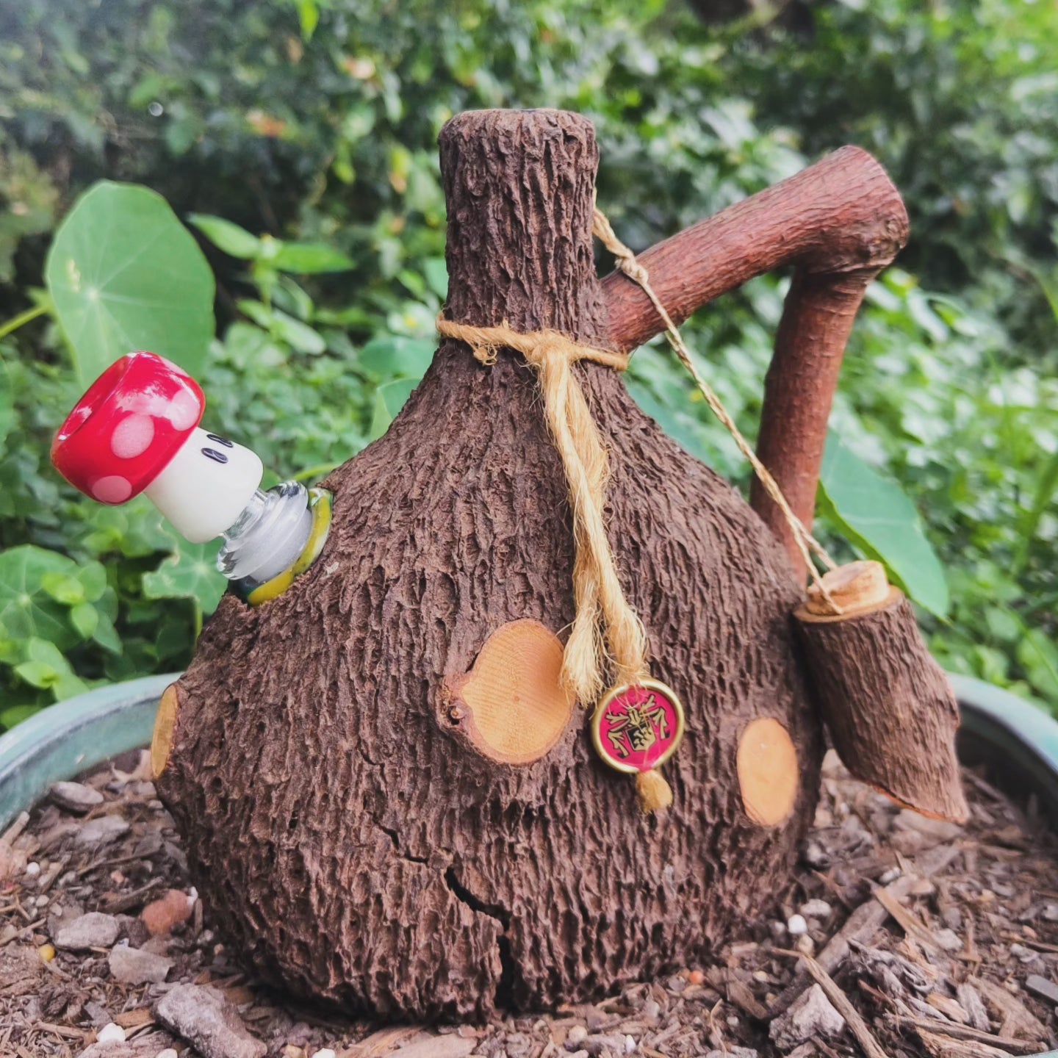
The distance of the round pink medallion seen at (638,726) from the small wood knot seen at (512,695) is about 1.4 inches.
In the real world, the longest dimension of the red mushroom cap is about 1.5 inches.
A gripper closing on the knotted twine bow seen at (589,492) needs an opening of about 1.9 inches.
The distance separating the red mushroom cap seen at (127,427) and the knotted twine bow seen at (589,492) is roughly 4.4 inches.
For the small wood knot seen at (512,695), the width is 1.2 inches.
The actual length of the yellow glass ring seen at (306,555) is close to 1.3 inches.
